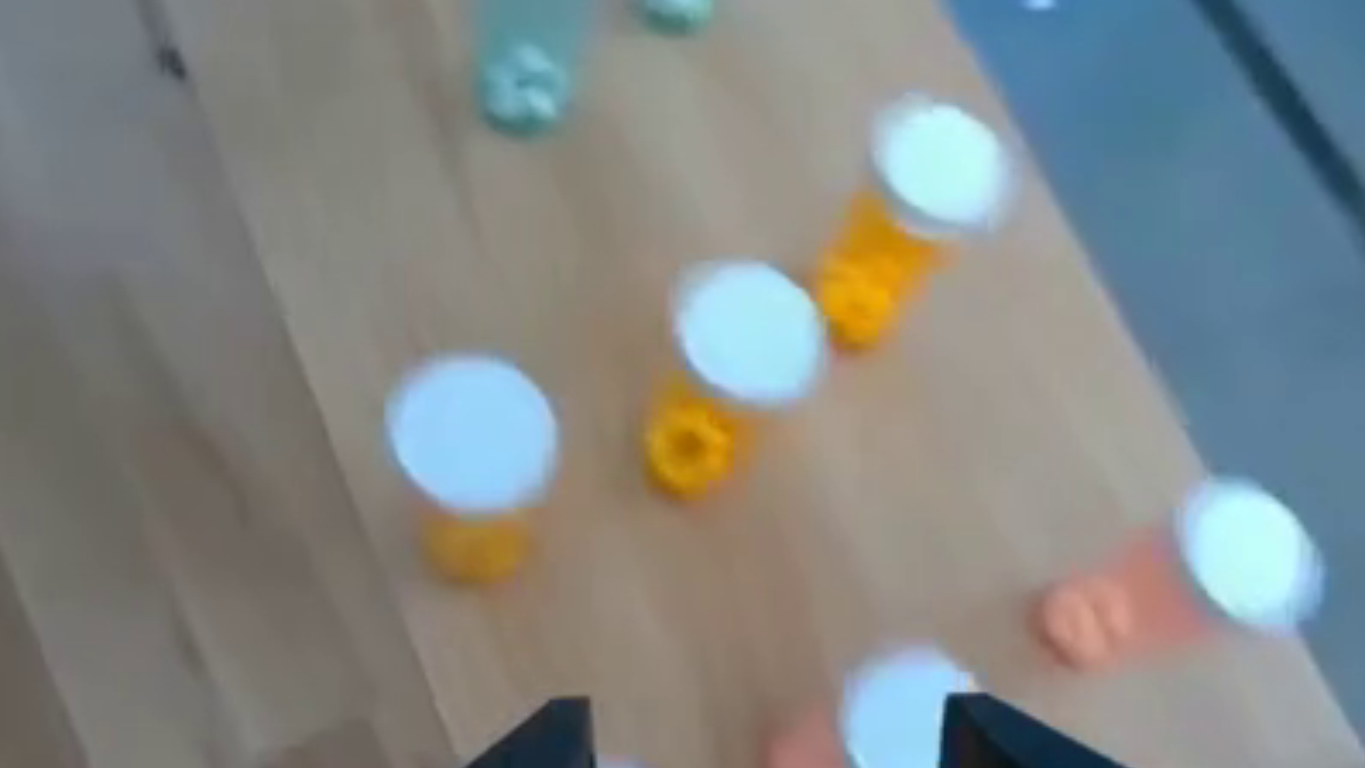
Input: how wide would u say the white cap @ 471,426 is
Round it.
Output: 3 cm
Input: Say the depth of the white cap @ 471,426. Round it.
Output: 19 cm
